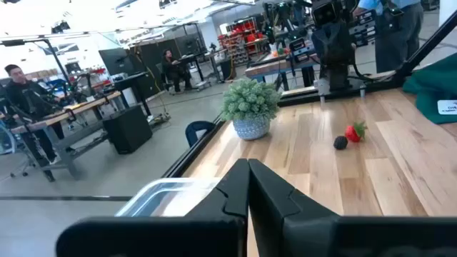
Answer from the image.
fingers to the strawberry how far
Options: 15.4 inches | 70.3 inches | 25.5 inches | 42.4 inches
15.4 inches
The small dark berry @ (340, 143) sideways from the fingers: how far?
Options: 7.6 inches right | 7.6 inches left
7.6 inches right
How far must the jaws travel forward to reach the level of the small dark berry @ (340, 143)?
Options: 11.8 inches | 17.7 inches
11.8 inches
